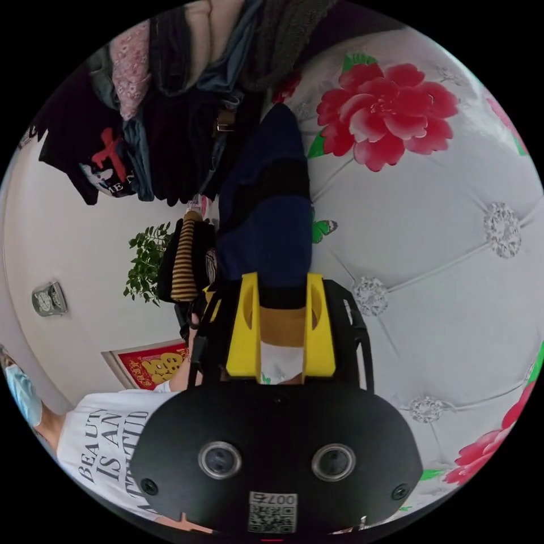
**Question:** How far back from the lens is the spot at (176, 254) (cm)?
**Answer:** 36.7 cm

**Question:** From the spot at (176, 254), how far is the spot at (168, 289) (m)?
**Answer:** 0.096 m

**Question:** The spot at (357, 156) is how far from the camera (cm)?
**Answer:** 8.4 cm

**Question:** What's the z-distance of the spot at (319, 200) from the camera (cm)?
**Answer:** 13.0 cm

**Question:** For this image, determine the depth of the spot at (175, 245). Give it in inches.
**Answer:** 14.8 in

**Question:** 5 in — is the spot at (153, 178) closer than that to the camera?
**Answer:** No

